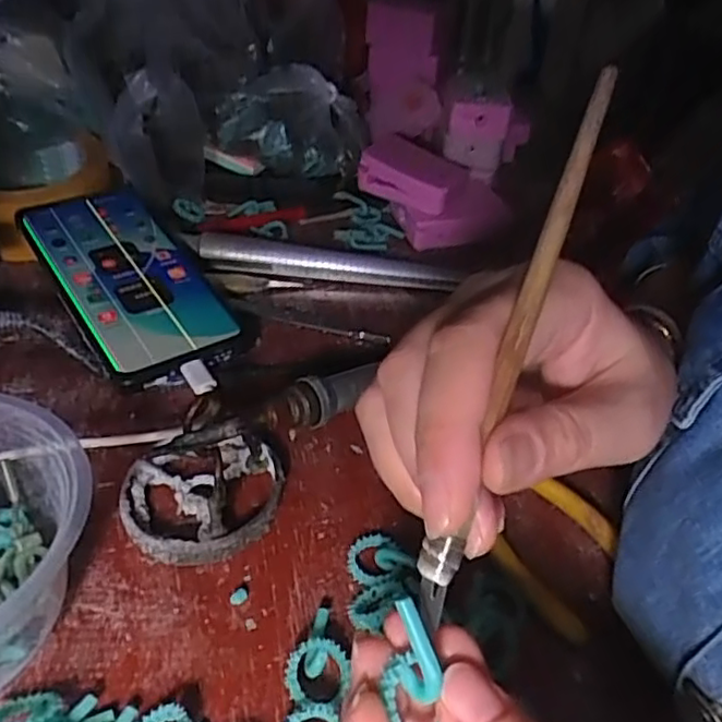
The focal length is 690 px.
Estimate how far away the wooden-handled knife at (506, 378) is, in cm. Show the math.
Edge pixels: (613, 67), (422, 611)
True size across the view ≈ 14.9 cm
Apparent size = sqrt((613 - 422)^2 + (611 - 67)^2) = 577 px
Depth = focal length * true size / apparent size = 690 * 14.9 / 577 = 17.8 cm
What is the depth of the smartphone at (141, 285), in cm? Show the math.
Edge pixels: (69, 199), (180, 364)
True size across the view ≈ 11.3 cm
Apparent size = sqrt((180 - 69)^2 + (364 - 199)^2) = 199 px
Depth = focal length * true size / apparent size = 690 * 11.3 / 199 = 39.2 cm
